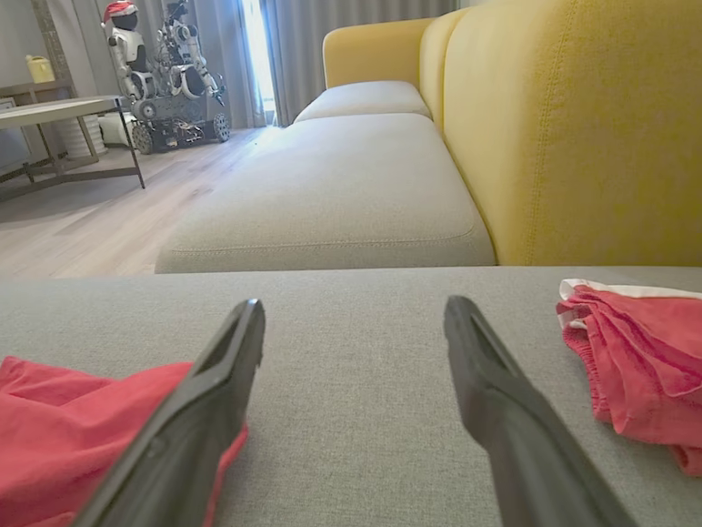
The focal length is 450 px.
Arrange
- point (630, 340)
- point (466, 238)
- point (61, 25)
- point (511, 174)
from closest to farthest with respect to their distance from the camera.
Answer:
point (630, 340) < point (511, 174) < point (466, 238) < point (61, 25)

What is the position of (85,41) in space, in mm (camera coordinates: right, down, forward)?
(-2100, -1761, 3529)

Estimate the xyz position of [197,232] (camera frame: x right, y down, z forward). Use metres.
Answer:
(-0.258, -0.052, 0.755)

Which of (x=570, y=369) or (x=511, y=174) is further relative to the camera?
(x=511, y=174)

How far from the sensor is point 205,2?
11.349ft

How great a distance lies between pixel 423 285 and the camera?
464 millimetres

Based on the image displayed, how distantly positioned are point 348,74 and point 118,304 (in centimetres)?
267.6

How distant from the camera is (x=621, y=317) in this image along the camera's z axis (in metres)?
0.278

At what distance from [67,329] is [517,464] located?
48.6cm

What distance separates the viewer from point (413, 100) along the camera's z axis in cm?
195.6

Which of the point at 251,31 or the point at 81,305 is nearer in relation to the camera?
the point at 81,305

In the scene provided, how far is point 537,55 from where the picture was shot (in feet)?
1.821

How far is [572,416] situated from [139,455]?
0.949ft

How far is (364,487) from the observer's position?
254mm

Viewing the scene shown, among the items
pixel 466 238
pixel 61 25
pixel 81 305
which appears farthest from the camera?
pixel 61 25

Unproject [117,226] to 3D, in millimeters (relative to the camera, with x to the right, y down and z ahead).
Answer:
(-979, -157, 1873)

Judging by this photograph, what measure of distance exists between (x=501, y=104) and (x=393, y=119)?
0.826m

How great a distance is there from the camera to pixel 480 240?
709 millimetres

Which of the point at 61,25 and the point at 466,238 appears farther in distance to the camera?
the point at 61,25

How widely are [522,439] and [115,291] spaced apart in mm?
544

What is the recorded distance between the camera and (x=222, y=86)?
3576mm

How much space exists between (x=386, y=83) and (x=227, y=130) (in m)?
1.474

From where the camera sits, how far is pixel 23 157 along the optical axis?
2527mm
